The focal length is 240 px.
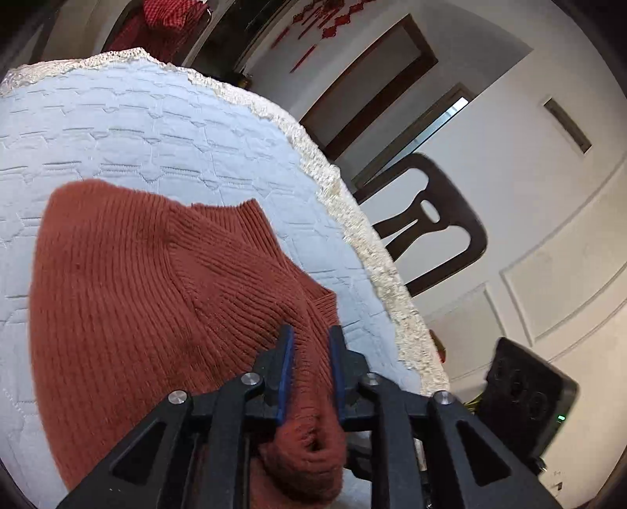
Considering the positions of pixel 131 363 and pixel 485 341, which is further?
pixel 485 341

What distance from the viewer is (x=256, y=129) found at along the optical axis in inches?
13.13

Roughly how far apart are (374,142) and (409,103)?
0.687 meters

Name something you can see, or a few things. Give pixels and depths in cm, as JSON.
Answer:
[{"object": "table stand dark wooden chairs", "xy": [435, 219], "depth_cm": 63.5}, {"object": "garment", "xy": [129, 298], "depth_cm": 9.7}]

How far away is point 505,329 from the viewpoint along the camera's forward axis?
988 millimetres

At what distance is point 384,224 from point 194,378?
0.705 m

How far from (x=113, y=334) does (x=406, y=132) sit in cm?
300.3

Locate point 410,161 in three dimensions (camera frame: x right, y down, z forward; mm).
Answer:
(318, -338, 658)

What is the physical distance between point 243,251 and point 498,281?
138.4 centimetres

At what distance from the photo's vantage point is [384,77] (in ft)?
6.925

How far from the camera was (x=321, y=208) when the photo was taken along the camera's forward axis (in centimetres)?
31.8

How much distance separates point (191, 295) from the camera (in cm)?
11.7

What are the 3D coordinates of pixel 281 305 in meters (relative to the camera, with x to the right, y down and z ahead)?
(-0.016, 0.021, 0.139)

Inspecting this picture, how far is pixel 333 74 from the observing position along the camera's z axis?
1.697 meters

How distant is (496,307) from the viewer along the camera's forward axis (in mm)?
1033

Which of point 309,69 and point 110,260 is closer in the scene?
point 110,260

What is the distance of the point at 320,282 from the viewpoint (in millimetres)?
236

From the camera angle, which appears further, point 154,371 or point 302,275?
point 302,275
